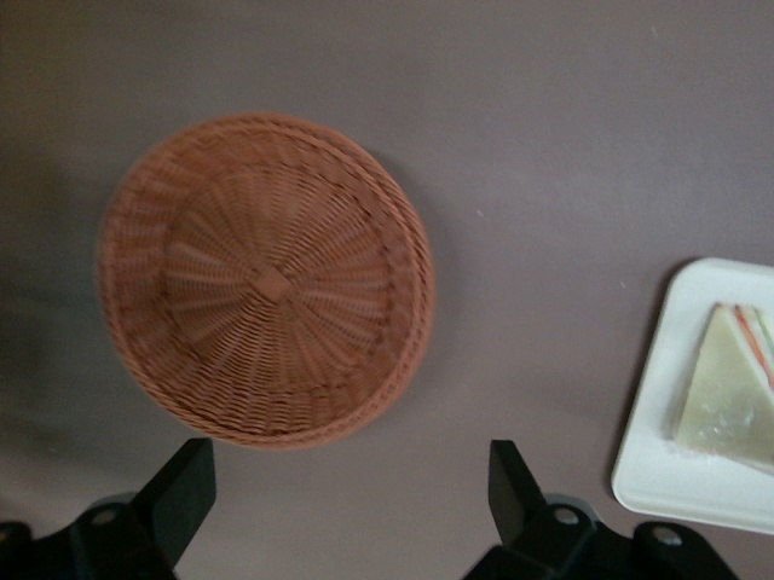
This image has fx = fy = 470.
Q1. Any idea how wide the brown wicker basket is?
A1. 289 mm

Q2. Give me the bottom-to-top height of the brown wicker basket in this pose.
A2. 52 mm

